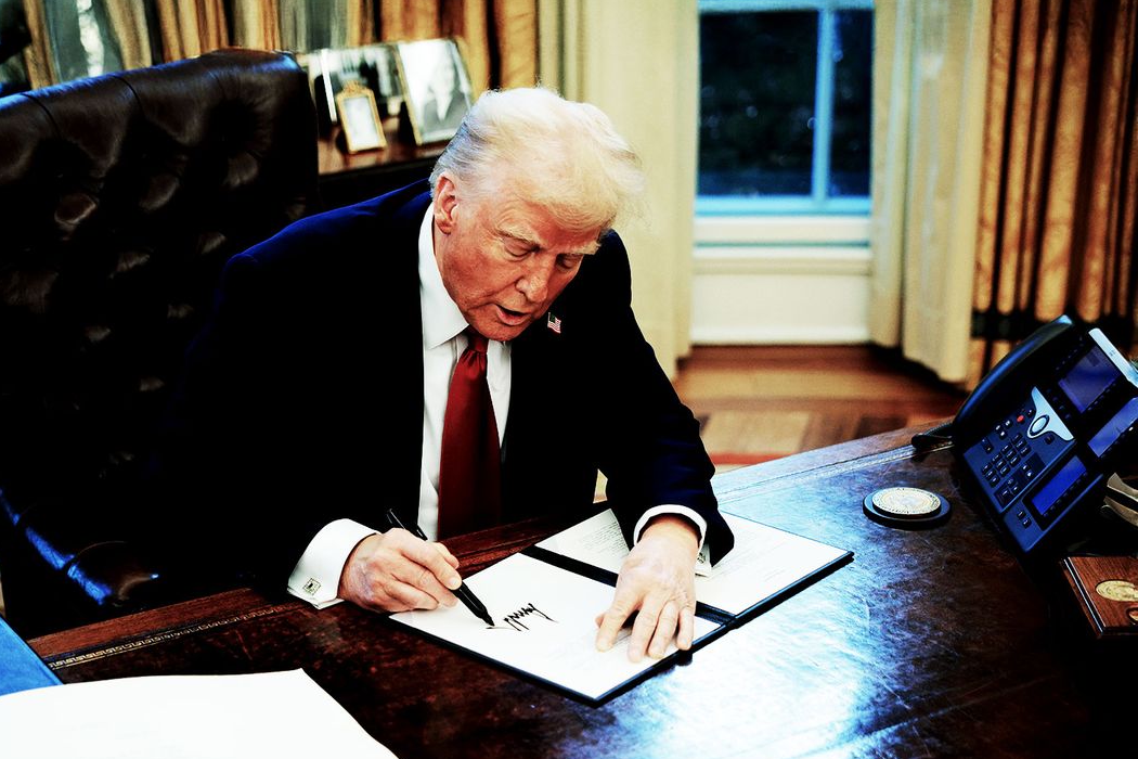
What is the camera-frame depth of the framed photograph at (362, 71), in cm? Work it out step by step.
Opposite edges: (313, 94), (398, 75)
Actual size across the line of sight ≈ 21.8 cm
Size in pixels = √((398 − 313)² + (94 − 75)²) = 87 px
Focal length ≈ 1270 px
Depth = focal length × actual size / size in pixels = 1270 × 21.8 / 87 = 318.2 cm
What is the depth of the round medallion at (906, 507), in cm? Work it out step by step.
Opposite edges: (863, 507), (949, 507)
Actual size across the line of sight ≈ 10.4 cm
Size in pixels = 949 − 863 = 86 px
Depth = focal length × actual size / size in pixels = 1270 × 10.4 / 86 = 153.6 cm
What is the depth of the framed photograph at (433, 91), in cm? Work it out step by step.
Opposite edges: (427, 39), (446, 142)
Actual size across the line of sight ≈ 26.4 cm
Size in pixels = √((446 − 427)² + (142 − 39)²) = 105 px
Depth = focal length × actual size / size in pixels = 1270 × 26.4 / 105 = 319.3 cm
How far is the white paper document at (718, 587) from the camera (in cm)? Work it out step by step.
Opposite edges: (534, 546), (850, 556)
Actual size across the line of sight ≈ 35.9 cm
Size in pixels = √((850 − 534)² + (556 − 546)²) = 316 px
Depth = focal length × actual size / size in pixels = 1270 × 35.9 / 316 = 144.3 cm
